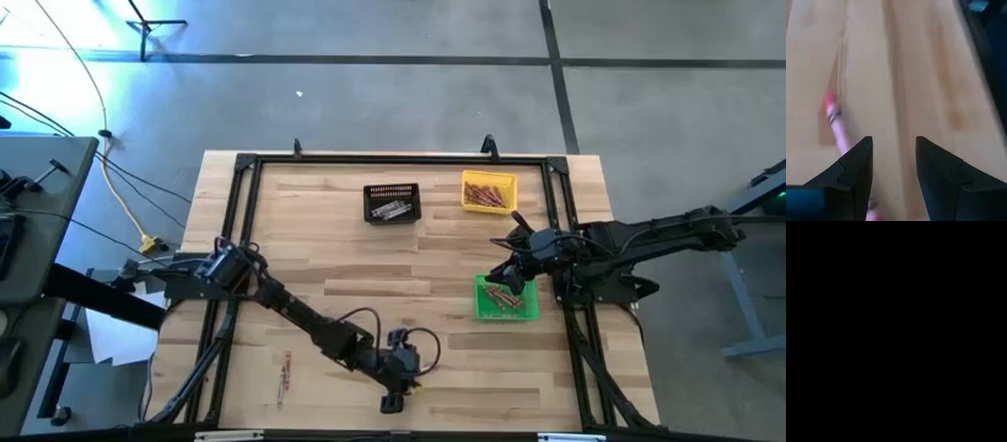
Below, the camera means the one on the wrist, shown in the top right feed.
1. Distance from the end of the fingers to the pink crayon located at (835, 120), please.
2 inches
